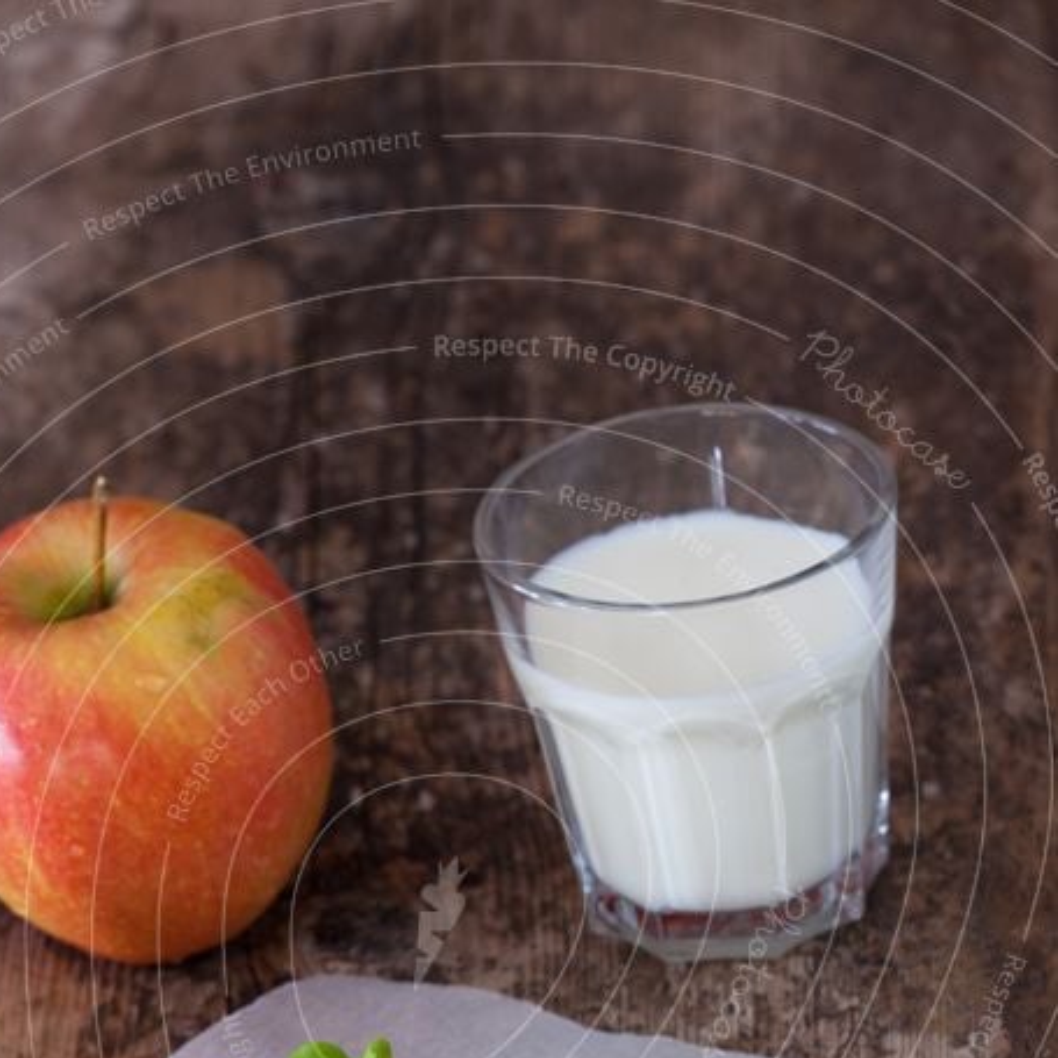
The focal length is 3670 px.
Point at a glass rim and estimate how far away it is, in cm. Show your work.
Position in the image: (663, 417)
Edge pixels: (473, 533), (891, 473)
Apparent span = √((891 - 473)² + (533 - 473)²) = 422 px
True span ≈ 8.4 cm
Distance = focal length × true span / apparent span = 3670 × 8.4 / 422 = 73.1 cm
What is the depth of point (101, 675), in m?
0.72
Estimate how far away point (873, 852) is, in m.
0.75
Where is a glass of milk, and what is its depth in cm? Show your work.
Position in the image: (708, 663)
Edge pixels: (670, 412), (749, 952)
Apparent span = √((749 - 670)² + (952 - 412)²) = 546 px
True span ≈ 10.8 cm
Distance = focal length × true span / apparent span = 3670 × 10.8 / 546 = 72.6 cm
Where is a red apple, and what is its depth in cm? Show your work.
Position in the image: (124, 726)
Edge pixels: (31, 517), (212, 945)
Apparent span = √((212 - 31)² + (945 - 517)²) = 465 px
True span ≈ 9.3 cm
Distance = focal length × true span / apparent span = 3670 × 9.3 / 465 = 73.4 cm
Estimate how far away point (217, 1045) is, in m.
0.72
